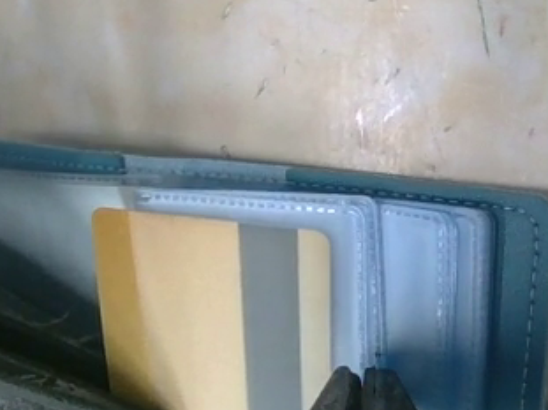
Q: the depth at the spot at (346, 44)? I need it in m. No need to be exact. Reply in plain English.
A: The distance from the camera to the spot at (346, 44) is 0.15 meters.
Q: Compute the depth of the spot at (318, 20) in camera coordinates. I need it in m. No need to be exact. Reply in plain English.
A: Seen from the camera, the spot at (318, 20) lies at a depth of 0.15 meters.
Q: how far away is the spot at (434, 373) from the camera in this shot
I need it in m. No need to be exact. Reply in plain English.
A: The spot at (434, 373) lies at roughly 0.14 meters from the camera.
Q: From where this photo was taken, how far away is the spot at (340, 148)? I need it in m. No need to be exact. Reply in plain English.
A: The depth of the spot at (340, 148) is 0.15 meters.
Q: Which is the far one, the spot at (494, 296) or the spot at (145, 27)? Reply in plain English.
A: Ranking the spot at (494, 296) and the spot at (145, 27) by depth, the farther comes out as the spot at (145, 27).
